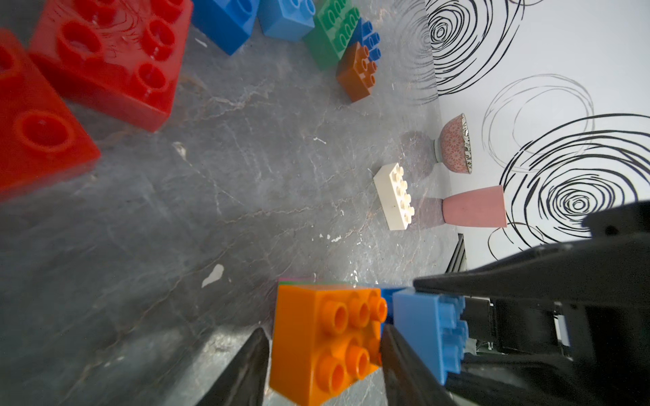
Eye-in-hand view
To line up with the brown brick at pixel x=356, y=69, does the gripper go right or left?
Right.
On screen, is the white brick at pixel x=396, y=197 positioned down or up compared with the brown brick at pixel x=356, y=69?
Down.
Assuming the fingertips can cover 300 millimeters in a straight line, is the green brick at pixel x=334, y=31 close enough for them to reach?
Yes.
